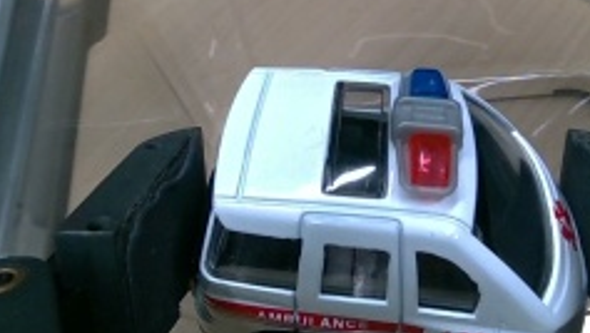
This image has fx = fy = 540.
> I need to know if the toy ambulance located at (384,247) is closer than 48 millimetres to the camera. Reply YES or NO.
NO
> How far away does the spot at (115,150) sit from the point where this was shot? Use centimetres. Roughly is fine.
26 centimetres
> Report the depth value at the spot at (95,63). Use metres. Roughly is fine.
0.14 metres
